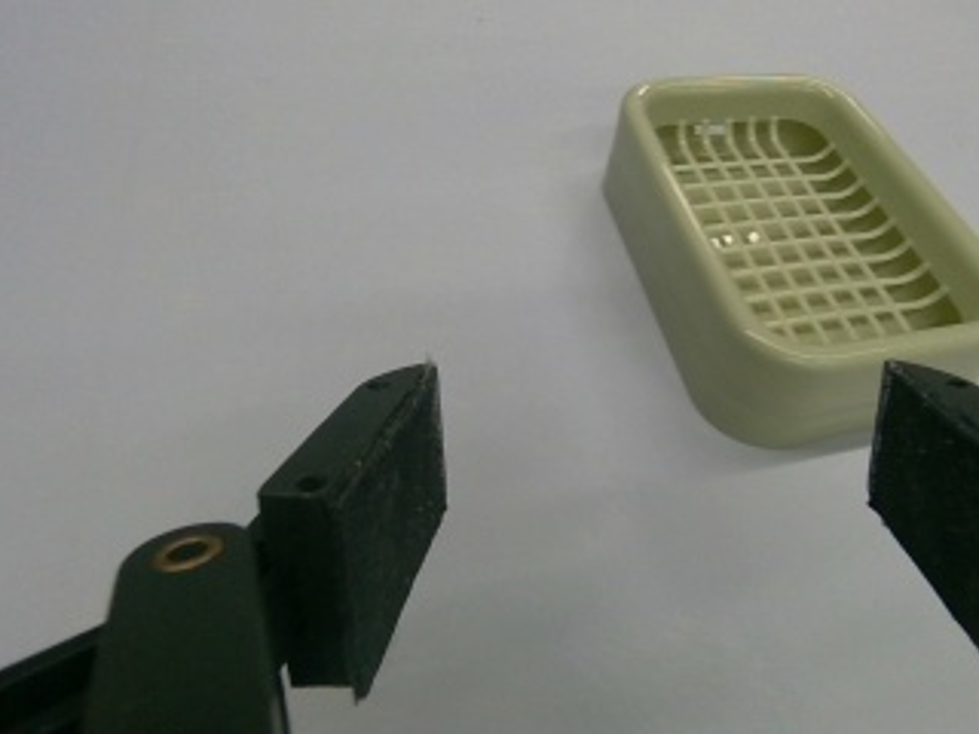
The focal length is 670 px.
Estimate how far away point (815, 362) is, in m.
0.151
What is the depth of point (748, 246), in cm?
19.5
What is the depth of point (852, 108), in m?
0.220
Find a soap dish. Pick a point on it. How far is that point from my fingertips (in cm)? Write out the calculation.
Where the fingertips would meet: at (647, 411), depth ~ 11.4 cm
Soap dish: at (806, 252), depth ~ 20.1 cm
Ahead = object depth - fingertip depth = 20.1 - 11.4 = 8.7 cm
Right of the fingertips ~ 5.6 cm
Down from the fingertips ~ -4.2 cm
Total distance = sqrt(ahead**2 + right**2 + down**2) = sqrt(8.7**2 + 5.6**2 + (-4.2)**2) = 11.2 cm
